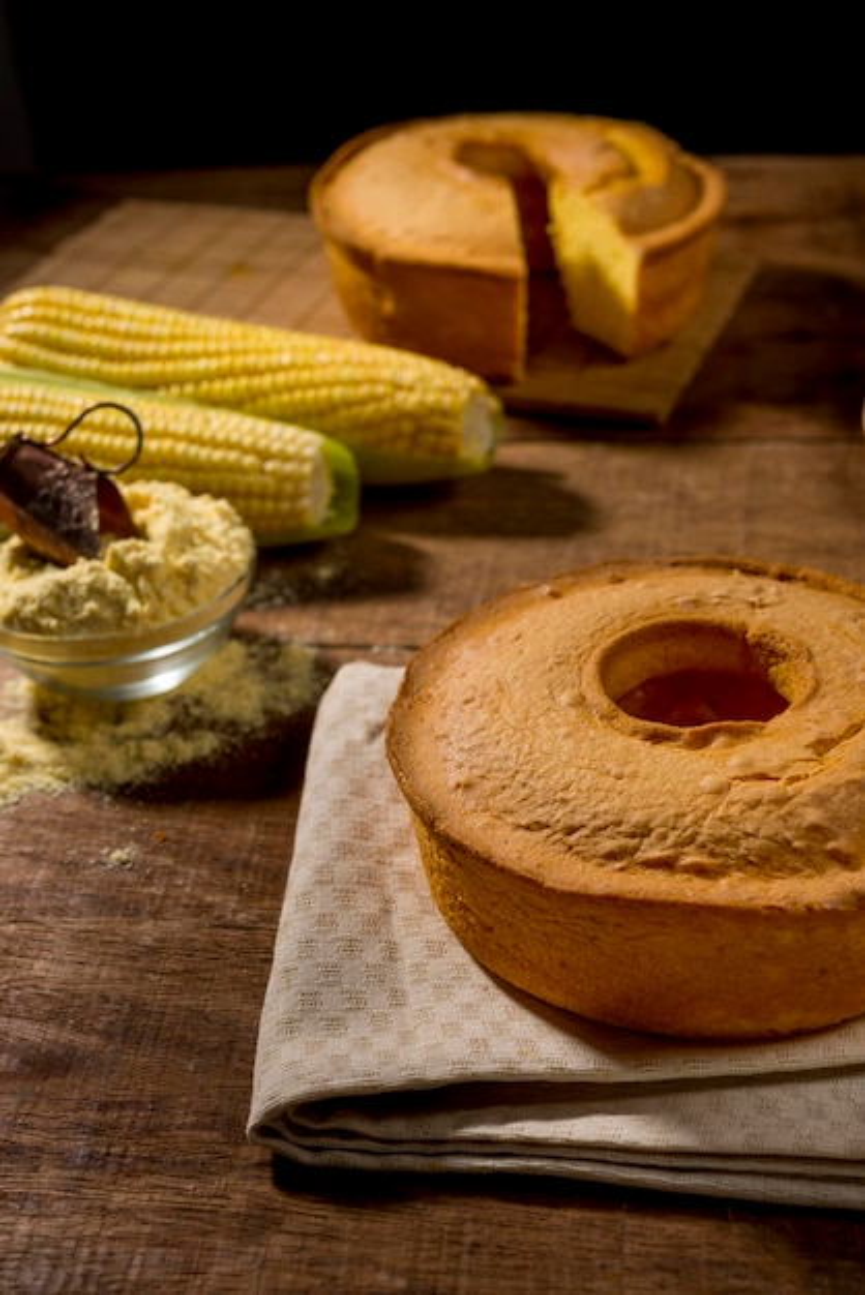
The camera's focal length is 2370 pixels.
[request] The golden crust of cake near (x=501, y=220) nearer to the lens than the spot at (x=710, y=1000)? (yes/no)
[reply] No
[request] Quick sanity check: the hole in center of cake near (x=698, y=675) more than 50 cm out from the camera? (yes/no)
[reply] Yes
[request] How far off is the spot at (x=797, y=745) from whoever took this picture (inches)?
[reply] About 33.0 in.
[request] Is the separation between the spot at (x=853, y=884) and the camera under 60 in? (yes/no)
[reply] Yes
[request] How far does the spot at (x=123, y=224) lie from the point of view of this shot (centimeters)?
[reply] Around 142.3 cm.
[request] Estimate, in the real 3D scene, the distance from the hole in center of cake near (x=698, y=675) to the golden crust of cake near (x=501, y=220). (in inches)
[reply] It comes to 15.5 in.
